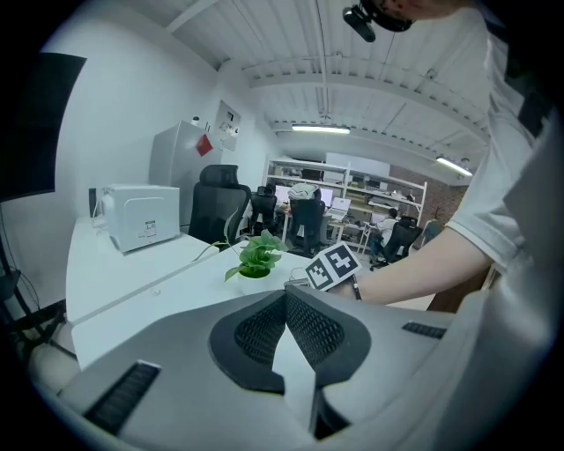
the surface at column 211, row 276 distance from viewpoint: 0.4 m
the surface at column 405, row 181 ↔ the surface at column 370, row 150 distance: 1.2 m
foreground pick, the surface at column 295, row 137 vs the surface at column 405, row 181: the surface at column 405, row 181
Euclidean distance the surface at column 242, row 269 to the surface at column 280, row 144: 4.0 m
distant one of the surface at column 242, row 269, the surface at column 370, row 150: the surface at column 370, row 150
the surface at column 260, row 163 distance from viewpoint: 2.9 m
estimated depth of the surface at column 280, row 144: 3.5 m
